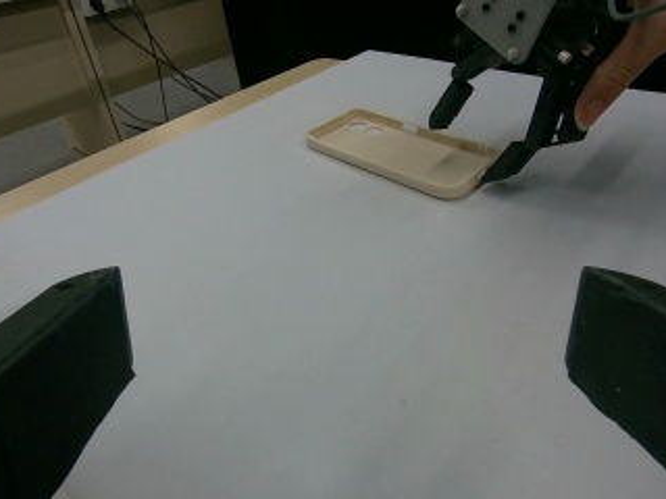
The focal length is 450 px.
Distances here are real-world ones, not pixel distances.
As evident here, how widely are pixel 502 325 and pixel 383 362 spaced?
7.2 centimetres

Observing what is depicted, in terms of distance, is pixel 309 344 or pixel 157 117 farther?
pixel 157 117

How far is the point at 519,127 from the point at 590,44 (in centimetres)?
16.4

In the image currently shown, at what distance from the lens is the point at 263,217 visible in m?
0.348

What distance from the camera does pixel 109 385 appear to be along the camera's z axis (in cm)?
8.0

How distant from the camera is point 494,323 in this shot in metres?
0.256

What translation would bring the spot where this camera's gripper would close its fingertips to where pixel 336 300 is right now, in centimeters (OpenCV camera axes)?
(-0.2, 2.3, 16.1)

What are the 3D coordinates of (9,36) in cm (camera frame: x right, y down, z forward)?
(-100.5, -66.3, 134.5)

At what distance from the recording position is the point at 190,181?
0.399 metres

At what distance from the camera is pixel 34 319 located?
67 millimetres

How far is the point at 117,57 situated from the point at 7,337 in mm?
1819

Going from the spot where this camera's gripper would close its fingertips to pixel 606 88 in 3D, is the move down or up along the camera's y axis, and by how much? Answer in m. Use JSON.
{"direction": "up", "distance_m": 0.104}

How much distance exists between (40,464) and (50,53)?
1775 mm

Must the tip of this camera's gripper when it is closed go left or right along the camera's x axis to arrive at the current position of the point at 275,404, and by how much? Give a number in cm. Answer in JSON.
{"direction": "left", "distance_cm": 3.2}

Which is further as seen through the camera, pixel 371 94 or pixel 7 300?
pixel 371 94

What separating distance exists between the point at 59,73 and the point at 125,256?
5.018 feet

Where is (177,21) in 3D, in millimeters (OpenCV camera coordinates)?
(-585, -859, 1668)

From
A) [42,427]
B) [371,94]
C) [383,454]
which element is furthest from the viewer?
[371,94]

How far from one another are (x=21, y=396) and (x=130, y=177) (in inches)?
15.38

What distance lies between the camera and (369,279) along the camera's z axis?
288 mm

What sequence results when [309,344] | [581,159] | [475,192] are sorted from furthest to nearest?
1. [581,159]
2. [475,192]
3. [309,344]

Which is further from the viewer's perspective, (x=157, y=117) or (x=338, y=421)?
(x=157, y=117)

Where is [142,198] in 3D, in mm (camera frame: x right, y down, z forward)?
(-164, -44, 380)

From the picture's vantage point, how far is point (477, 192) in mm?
359

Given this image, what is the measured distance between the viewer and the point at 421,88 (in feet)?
1.733

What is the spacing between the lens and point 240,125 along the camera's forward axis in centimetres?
48.6

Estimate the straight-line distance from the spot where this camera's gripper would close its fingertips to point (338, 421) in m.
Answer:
0.123
